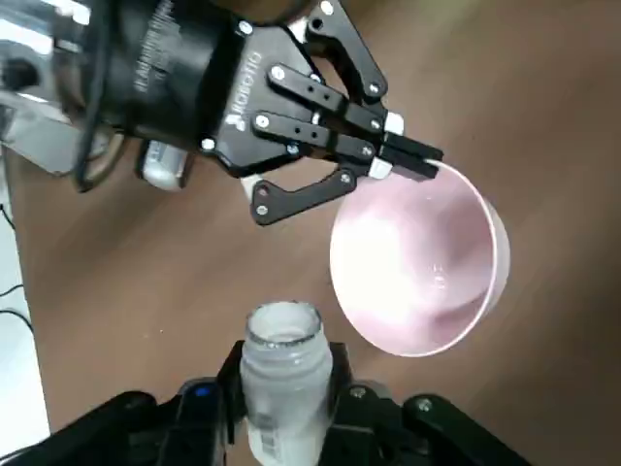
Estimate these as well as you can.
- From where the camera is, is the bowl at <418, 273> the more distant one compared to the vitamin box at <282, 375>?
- Yes
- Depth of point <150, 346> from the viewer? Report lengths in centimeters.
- Approx. 48.9 centimeters
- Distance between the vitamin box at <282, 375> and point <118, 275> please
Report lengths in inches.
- Approx. 21.2 inches
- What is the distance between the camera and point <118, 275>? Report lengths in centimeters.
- Approx. 57.6 centimeters
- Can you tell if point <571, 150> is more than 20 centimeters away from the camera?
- Yes
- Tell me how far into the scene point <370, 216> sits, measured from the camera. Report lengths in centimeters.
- Approx. 28.2 centimeters
